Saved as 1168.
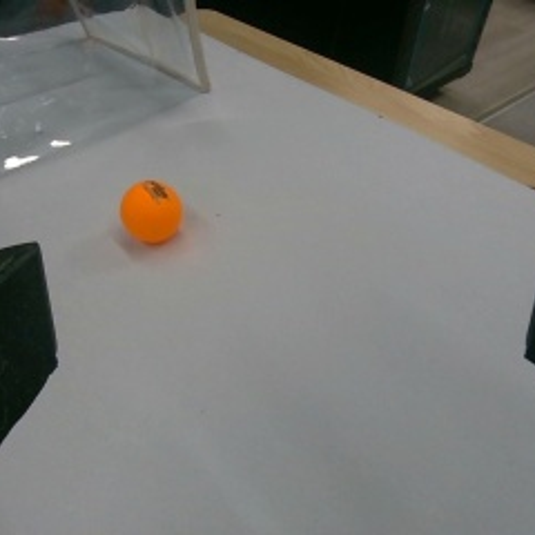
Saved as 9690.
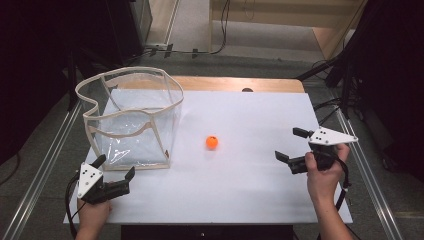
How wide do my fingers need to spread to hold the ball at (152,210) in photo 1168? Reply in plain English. I'd say 4 cm.
